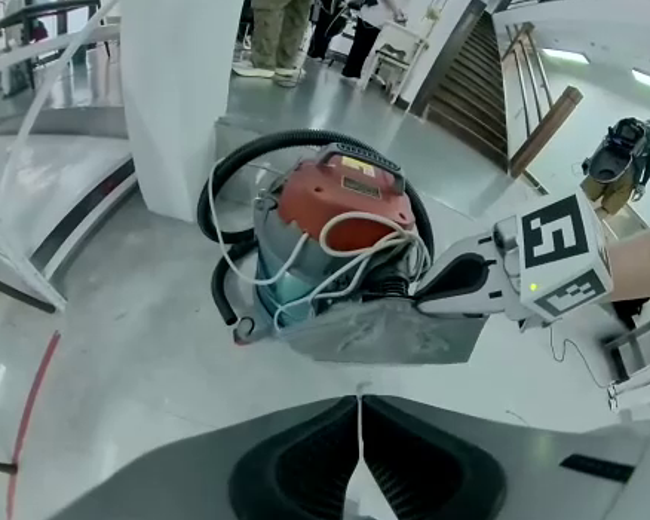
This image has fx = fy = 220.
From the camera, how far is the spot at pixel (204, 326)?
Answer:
~55.2 cm
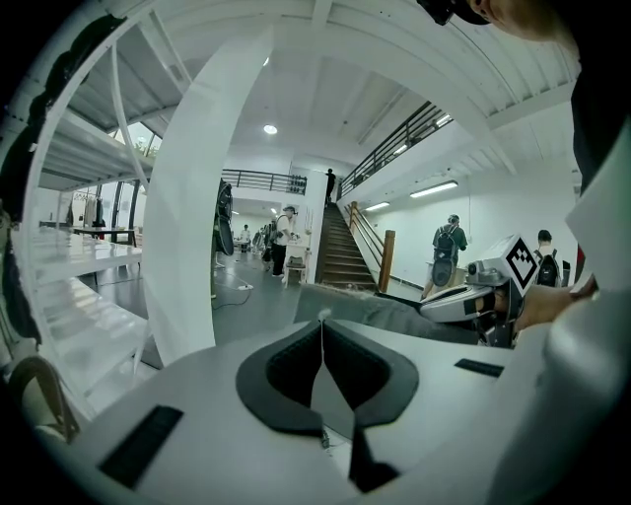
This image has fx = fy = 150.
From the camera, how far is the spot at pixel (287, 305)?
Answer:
~198.6 cm
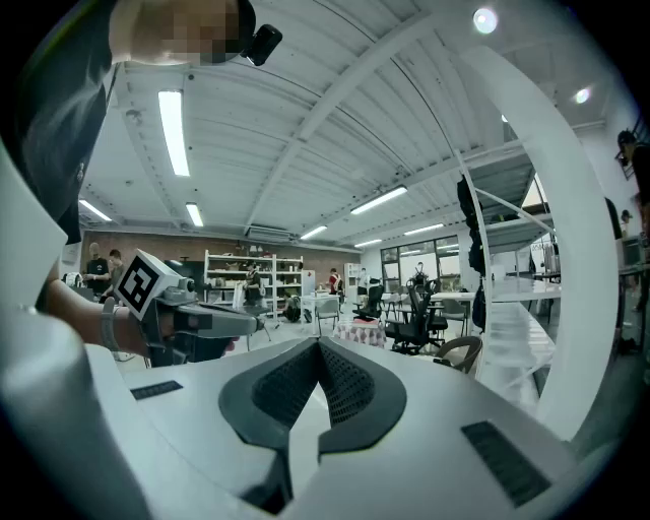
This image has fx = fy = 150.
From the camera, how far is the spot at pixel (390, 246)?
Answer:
~468.9 cm
